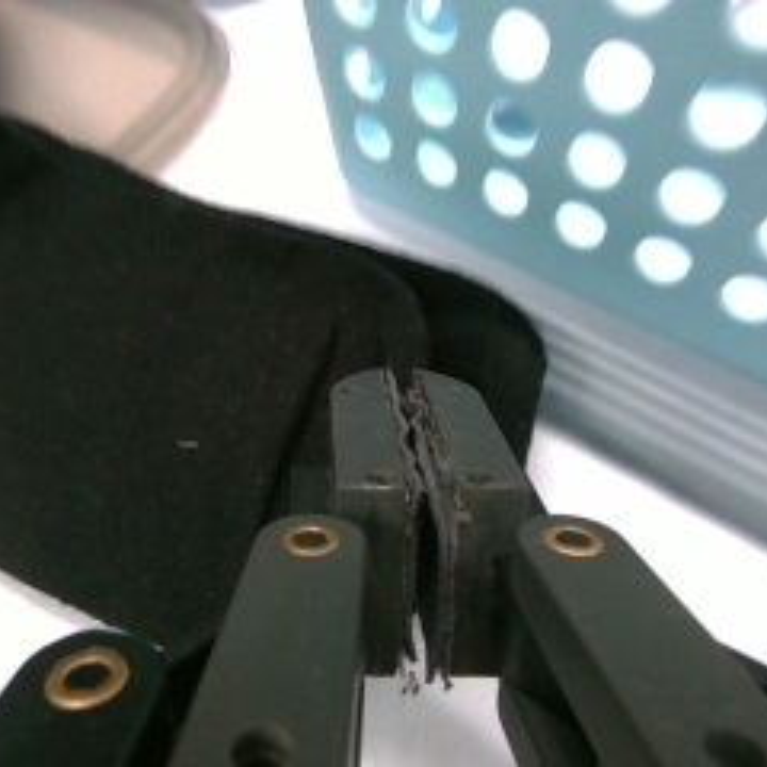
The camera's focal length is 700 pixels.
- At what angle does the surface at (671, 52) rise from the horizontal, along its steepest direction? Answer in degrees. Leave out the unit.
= 87
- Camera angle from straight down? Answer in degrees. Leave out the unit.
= 29
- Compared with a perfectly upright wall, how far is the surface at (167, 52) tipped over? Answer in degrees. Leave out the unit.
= 85
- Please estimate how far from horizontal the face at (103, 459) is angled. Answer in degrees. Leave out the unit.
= 6
